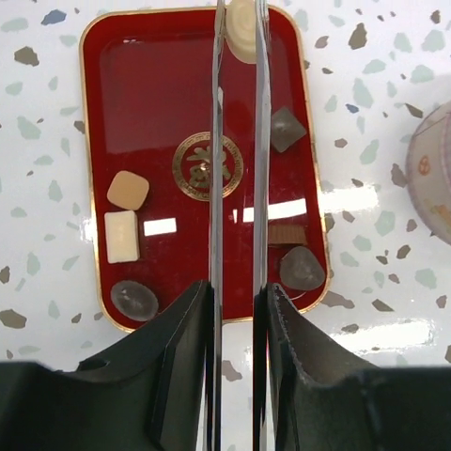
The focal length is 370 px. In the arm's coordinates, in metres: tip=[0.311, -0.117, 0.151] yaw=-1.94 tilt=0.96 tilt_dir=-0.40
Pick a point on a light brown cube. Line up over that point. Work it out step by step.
Light brown cube: at (129, 190)
Going straight down, the gripper lands at: (234, 280)
Gap right in the image ≈ -0.079 m
Gap up in the image ≈ 0.066 m
Image right, in the arm's axes = (cos(yaw), sin(yaw)) = (cos(-1.94), sin(-1.94)) = (-0.361, -0.933)
Image up, in the arm's axes = (-sin(yaw), cos(yaw)) = (0.933, -0.361)
Move = gap right × image right + gap up × image up = -0.079 × (-0.361, -0.933) + 0.066 × (0.933, -0.361) = (0.090, 0.050) m
Target = tip + move = (0.311, -0.117) + (0.090, 0.050) = (0.401, -0.067) m
Length of the move = √(0.090² + 0.050²) = 0.103 m
Lined up before moving (within 0.02 m)? 0.103 ≥ 0.02, so no
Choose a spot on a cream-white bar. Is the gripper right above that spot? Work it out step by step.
Cream-white bar: at (120, 225)
Going straight down, the gripper lands at: (234, 280)
Gap right in the image ≈ -0.082 m
Gap up in the image ≈ 0.039 m
Image right, in the arm's axes = (cos(yaw), sin(yaw)) = (cos(-1.94), sin(-1.94)) = (-0.361, -0.933)
Image up, in the arm's axes = (-sin(yaw), cos(yaw)) = (0.933, -0.361)
Move = gap right × image right + gap up × image up = -0.082 × (-0.361, -0.933) + 0.039 × (0.933, -0.361) = (0.066, 0.062) m
Target = tip + move = (0.311, -0.117) + (0.066, 0.062) = (0.377, -0.055) m
Length of the move = √(0.066² + 0.062²) = 0.091 m
Lined up (within 0.02 m)? 0.091 ≥ 0.02, so no
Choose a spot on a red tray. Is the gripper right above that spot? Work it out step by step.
Red tray: at (145, 60)
Going straight down, the gripper lands at: (234, 280)
Gap right in the image ≈ -0.073 m
Gap up in the image ≈ 0.173 m
Image right, in the arm's axes = (cos(yaw), sin(yaw)) = (cos(-1.94), sin(-1.94)) = (-0.361, -0.933)
Image up, in the arm's axes = (-sin(yaw), cos(yaw)) = (0.933, -0.361)
Move = gap right × image right + gap up × image up = -0.073 × (-0.361, -0.933) + 0.173 × (0.933, -0.361) = (0.188, 0.006) m
Target = tip + move = (0.311, -0.117) + (0.188, 0.006) = (0.499, -0.111) m
Length of the move = √(0.188² + 0.006²) = 0.188 m
Lined up (within 0.02 m)? 0.188 ≥ 0.02, so no
